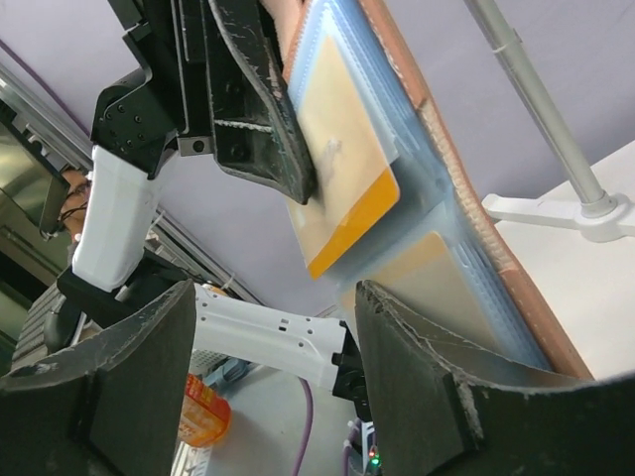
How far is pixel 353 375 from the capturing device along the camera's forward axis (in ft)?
1.41

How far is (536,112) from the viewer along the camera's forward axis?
46.8 centimetres

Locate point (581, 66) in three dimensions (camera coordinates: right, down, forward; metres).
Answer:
(0.350, -0.228, 0.600)

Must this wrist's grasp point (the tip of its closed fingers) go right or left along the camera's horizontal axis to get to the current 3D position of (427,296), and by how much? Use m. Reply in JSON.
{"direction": "right", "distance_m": 0.044}

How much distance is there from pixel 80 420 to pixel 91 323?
0.56 metres

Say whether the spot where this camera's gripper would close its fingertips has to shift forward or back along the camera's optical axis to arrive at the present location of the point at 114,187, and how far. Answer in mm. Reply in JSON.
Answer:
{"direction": "forward", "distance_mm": 201}

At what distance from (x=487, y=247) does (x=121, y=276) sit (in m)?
0.40

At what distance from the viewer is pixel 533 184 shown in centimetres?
68.8

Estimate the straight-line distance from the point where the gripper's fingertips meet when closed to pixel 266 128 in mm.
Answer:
72

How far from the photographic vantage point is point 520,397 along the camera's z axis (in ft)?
0.16

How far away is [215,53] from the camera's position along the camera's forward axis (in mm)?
192

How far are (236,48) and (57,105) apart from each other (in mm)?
634

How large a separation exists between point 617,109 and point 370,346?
66.9 centimetres

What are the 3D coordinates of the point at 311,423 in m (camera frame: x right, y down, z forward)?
(-0.011, 0.277, 0.637)

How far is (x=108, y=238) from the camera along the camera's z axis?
38.8 cm

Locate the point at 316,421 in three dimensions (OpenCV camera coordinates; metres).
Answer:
(-0.003, 0.273, 0.636)

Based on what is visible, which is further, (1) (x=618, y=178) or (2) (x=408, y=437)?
(1) (x=618, y=178)

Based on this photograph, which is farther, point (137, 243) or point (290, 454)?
point (290, 454)

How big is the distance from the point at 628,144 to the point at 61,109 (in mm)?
859

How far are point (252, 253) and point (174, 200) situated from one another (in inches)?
6.65

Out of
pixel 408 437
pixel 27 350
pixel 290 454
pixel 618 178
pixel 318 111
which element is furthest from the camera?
pixel 27 350

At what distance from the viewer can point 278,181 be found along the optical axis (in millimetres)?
175

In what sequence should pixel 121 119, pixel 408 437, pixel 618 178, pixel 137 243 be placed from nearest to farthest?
pixel 408 437 < pixel 121 119 < pixel 137 243 < pixel 618 178

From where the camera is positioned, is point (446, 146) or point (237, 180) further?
point (237, 180)

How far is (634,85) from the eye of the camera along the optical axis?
0.61 m

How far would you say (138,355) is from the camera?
84 millimetres

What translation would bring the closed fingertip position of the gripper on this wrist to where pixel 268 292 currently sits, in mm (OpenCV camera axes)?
(-82, 88, 679)
